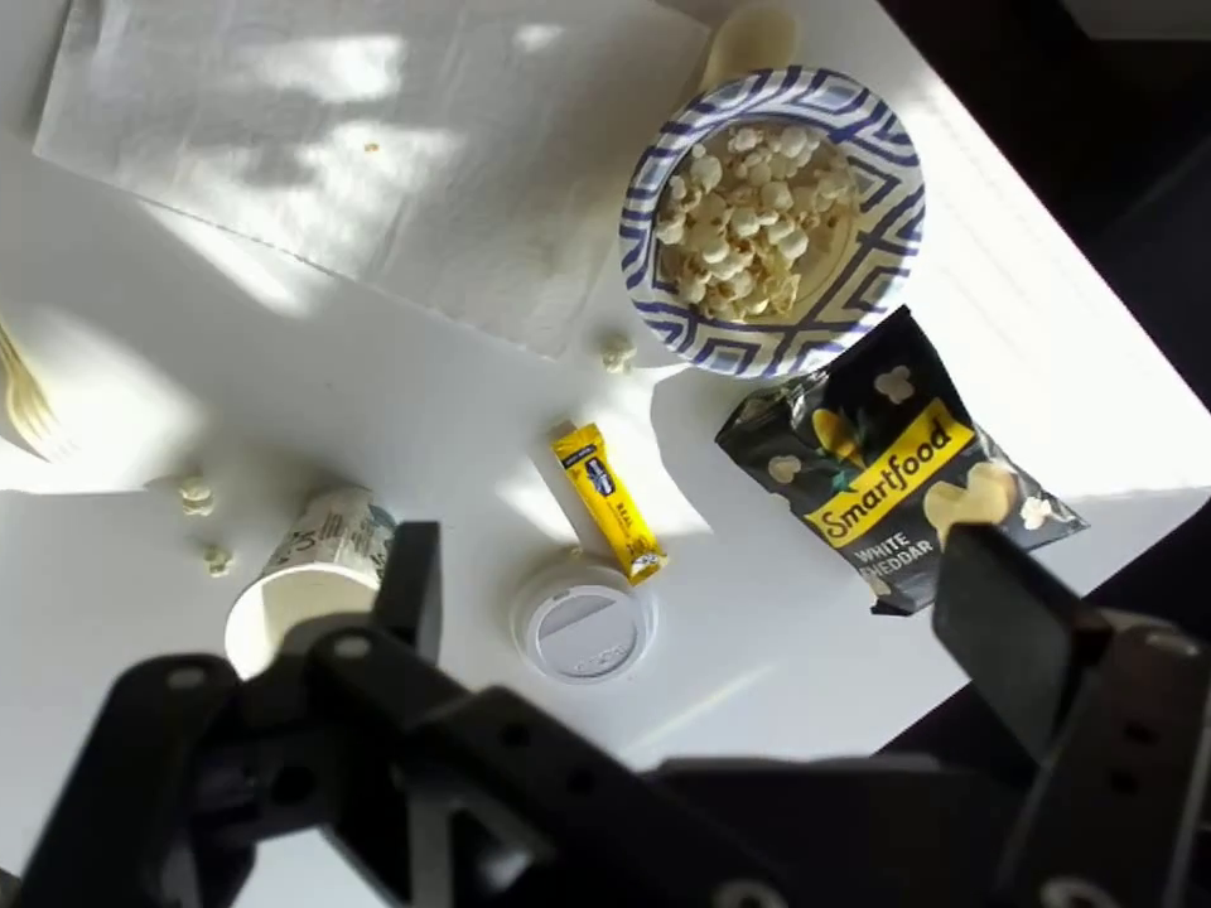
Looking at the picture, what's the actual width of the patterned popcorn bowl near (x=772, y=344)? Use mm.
approx. 150 mm
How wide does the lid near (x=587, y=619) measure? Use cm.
approx. 8.2 cm
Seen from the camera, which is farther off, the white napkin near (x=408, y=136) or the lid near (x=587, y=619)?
the lid
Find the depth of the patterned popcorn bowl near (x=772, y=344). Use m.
approx. 0.493 m
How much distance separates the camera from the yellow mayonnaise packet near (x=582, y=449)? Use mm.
approx. 525 mm
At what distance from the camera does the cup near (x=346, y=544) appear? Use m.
approx. 0.465 m
